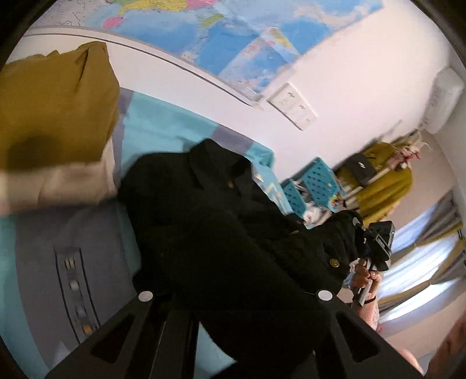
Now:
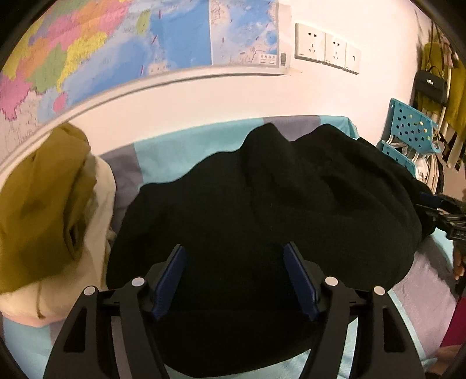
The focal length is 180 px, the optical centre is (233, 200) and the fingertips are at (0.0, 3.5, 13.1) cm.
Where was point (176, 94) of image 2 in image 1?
[183, 80]
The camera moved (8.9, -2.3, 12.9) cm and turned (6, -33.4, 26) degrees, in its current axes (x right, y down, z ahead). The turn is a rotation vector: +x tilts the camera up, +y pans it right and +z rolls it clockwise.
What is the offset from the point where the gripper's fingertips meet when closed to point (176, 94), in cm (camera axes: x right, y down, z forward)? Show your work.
In image 1: (183, 80)
Lens distortion: too large to triangulate
Depth by eye ≈ 25.4 cm
Right of the camera ≈ -9.5 cm
Down from the camera ≈ -17.7 cm
Offset = (right, down, depth) − fingertips = (-9.5, -17.7, 25.4) − (0.0, 3.5, 13.1) = (-9.5, -21.2, 12.3) cm
If I closed now, would that point be between the fingertips? no
